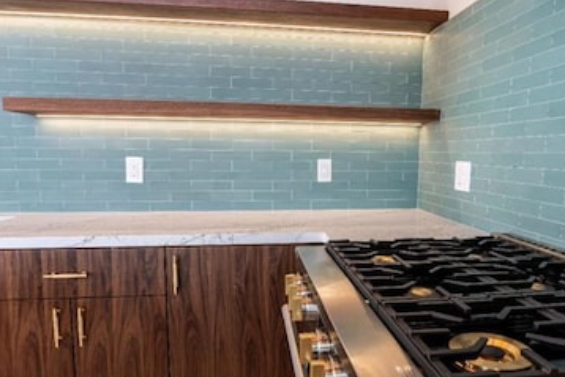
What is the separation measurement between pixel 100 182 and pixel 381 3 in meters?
1.61

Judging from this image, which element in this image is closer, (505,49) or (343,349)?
(343,349)

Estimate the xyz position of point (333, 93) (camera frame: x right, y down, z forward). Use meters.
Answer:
(0.27, -0.48, 2.34)

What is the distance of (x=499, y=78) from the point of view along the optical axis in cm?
167

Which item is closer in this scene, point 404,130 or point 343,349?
point 343,349

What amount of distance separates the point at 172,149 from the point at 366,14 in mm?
1105

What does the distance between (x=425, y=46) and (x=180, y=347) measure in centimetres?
185

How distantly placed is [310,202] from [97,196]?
103cm

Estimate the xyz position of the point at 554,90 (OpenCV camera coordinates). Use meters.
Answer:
(0.83, -0.30, 1.35)

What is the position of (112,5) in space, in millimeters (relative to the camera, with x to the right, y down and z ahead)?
(-692, -754, 2010)

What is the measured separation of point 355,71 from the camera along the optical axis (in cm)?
235

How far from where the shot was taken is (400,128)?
2397 mm

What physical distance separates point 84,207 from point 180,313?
32.5 inches

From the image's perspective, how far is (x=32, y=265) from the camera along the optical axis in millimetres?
1741

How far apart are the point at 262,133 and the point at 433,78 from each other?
35.2 inches

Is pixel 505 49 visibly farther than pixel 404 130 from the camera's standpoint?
No

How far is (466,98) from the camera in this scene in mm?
1919

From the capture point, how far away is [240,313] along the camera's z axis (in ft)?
6.01

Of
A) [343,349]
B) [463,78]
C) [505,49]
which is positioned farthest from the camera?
[463,78]

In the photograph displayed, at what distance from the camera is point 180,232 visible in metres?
1.80

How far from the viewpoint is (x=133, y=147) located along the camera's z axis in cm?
229

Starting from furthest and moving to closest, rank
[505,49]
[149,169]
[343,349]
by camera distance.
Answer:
[149,169] > [505,49] > [343,349]

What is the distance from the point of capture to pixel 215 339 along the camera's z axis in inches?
72.4
